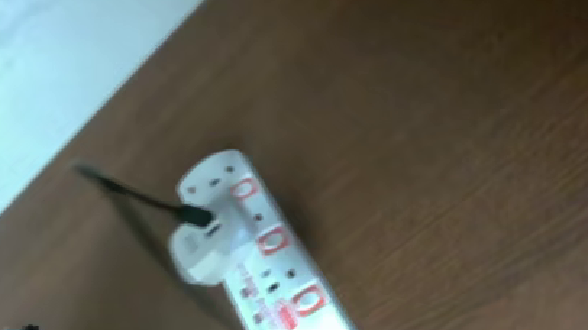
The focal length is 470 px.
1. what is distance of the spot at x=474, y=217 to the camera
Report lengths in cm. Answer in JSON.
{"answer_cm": 32.4}
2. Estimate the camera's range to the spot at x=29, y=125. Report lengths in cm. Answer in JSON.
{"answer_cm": 52.1}
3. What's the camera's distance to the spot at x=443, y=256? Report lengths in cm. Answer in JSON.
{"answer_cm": 32.4}
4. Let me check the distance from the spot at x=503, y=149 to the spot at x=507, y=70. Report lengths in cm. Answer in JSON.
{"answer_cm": 6.2}
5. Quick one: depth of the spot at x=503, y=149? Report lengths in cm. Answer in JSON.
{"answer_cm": 33.2}
